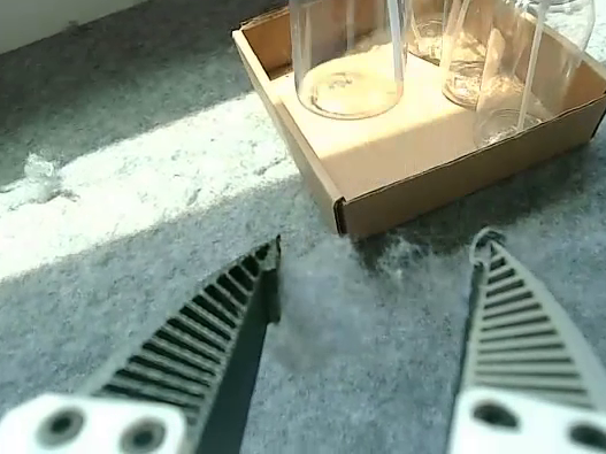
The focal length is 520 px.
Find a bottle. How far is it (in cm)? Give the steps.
Pixel: (545, 14)
Edges: (495, 16), (590, 33)
Size in pixels = sqrt((590 - 495)^2 + (33 - 16)^2) = 97 px
Physical size: about 4.0 cm
Distance from the camera = focal length * physical size / size in pixels = 520 * 4.0 / 97 = 21.4 cm
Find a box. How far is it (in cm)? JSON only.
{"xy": [384, 169], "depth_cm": 28.8}
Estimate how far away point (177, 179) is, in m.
0.31
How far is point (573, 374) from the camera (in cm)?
8.2
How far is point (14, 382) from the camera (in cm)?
25.0
